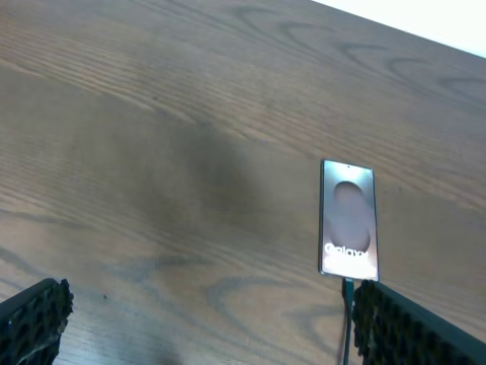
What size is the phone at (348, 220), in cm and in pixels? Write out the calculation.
Real size ≈ 15.9 cm
Edges: (348, 164), (348, 277)
Size in the image = 277 - 164 = 113 px
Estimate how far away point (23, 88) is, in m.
0.440
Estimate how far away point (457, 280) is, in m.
0.434
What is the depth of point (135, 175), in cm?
41.6
